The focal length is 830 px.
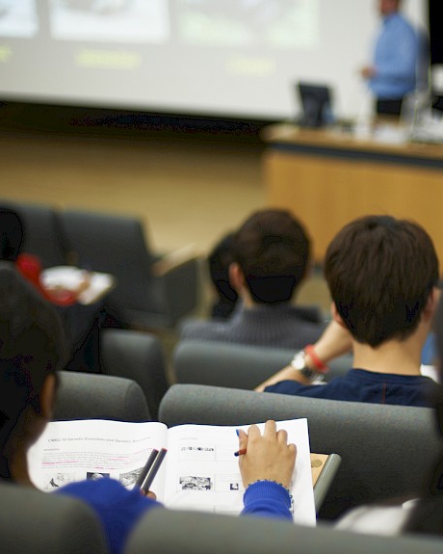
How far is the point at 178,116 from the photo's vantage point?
27.8ft

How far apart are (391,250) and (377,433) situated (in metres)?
0.45

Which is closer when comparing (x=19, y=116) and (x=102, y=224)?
(x=102, y=224)

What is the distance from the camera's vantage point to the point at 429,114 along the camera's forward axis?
17.0 feet

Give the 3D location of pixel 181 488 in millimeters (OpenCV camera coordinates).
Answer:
(-70, 373, 1454)

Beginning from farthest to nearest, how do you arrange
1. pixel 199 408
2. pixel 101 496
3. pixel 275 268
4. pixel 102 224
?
pixel 102 224 > pixel 275 268 > pixel 199 408 > pixel 101 496

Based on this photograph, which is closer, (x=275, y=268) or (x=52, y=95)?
(x=275, y=268)

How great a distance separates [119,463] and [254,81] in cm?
639

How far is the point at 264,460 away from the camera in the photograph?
145cm

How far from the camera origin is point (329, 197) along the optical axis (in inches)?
204

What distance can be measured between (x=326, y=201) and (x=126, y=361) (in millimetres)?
2805

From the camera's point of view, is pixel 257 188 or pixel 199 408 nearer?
pixel 199 408

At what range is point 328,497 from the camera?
1703mm

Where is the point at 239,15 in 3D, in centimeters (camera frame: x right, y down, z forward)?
(16, -234, 740)

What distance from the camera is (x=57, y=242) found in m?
4.20

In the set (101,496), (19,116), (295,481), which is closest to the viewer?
(101,496)

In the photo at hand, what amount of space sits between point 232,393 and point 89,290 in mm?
1616

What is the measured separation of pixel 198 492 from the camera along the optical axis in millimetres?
1448

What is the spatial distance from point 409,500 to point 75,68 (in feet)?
23.7

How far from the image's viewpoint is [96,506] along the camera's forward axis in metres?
1.20

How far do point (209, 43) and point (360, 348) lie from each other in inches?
244

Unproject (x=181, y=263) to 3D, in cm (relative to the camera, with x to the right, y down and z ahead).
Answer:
(-21, -7, 429)

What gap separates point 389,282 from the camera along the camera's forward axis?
1.85 meters
